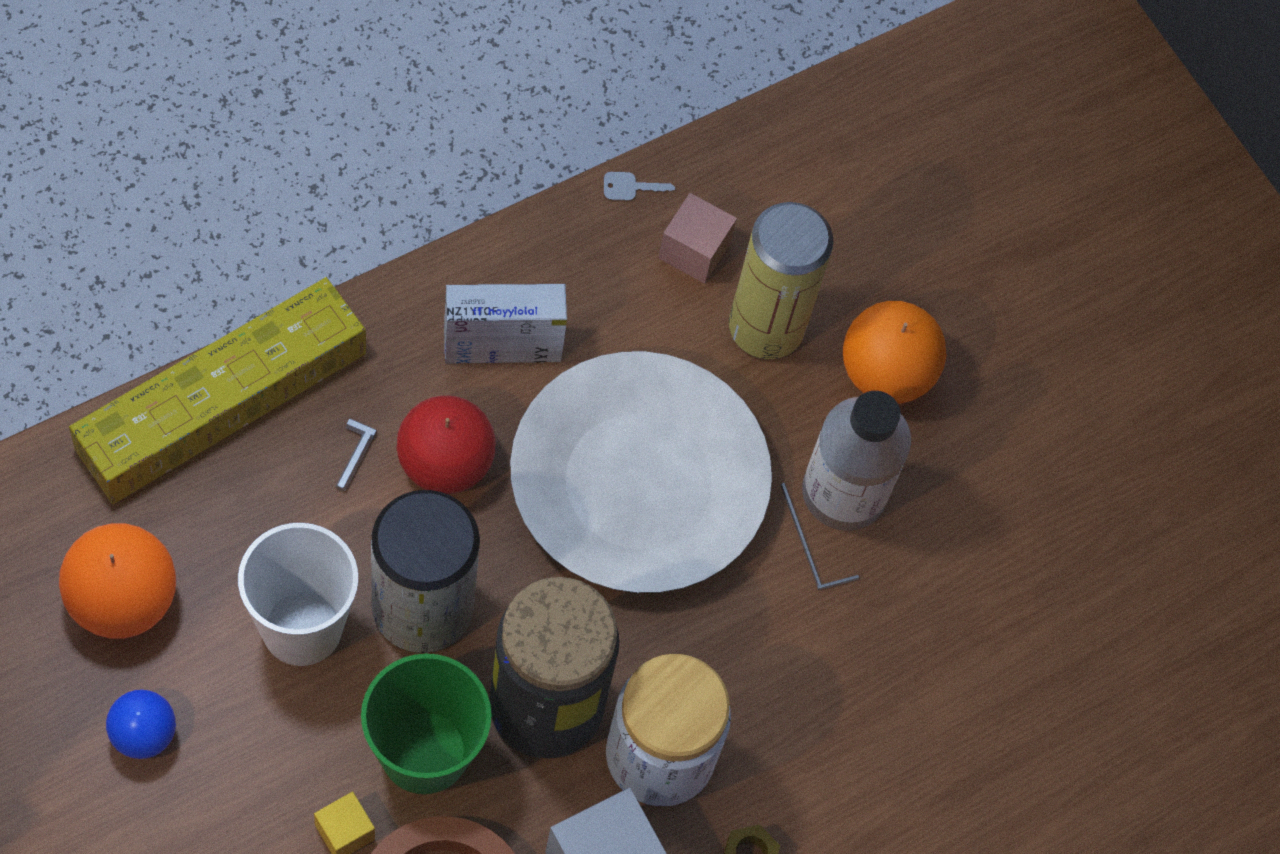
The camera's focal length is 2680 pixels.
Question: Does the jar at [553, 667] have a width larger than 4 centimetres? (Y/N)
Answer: Y.

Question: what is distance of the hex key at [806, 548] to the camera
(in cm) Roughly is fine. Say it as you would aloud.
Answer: One hundred seventy-eight centimetres.

